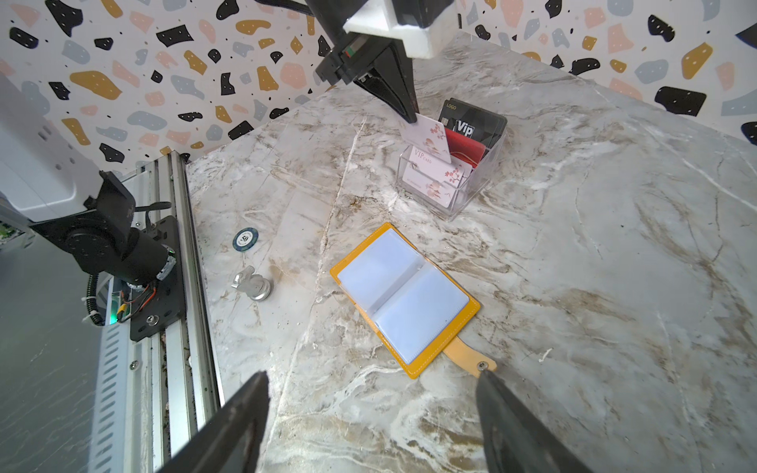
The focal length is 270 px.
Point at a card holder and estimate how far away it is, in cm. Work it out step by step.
Pixel: (416, 308)
Endpoints: (366, 239), (466, 369)
Span in the image = √((466 - 366)² + (369 - 239)²) = 164 px
Physical span ≈ 18.4 cm
Distance from the camera = focal length · physical span / span in the image = 270 · 18.4 / 164 = 30.3 cm
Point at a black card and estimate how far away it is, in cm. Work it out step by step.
Pixel: (466, 119)
Endpoints: (441, 112), (502, 134)
Span in the image = √((502 - 441)² + (134 - 112)²) = 65 px
Physical span ≈ 9.1 cm
Distance from the camera = focal length · physical span / span in the image = 270 · 9.1 / 65 = 37.8 cm
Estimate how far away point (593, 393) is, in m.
0.235
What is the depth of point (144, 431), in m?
0.286
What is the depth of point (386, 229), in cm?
36.5
